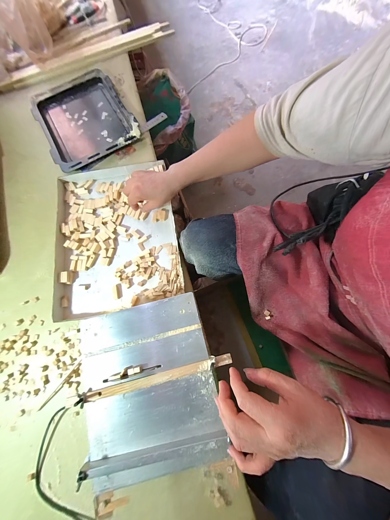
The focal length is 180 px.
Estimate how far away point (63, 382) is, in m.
0.396
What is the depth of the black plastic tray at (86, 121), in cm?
59.8
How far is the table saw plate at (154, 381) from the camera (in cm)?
31.1
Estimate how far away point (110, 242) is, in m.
0.462
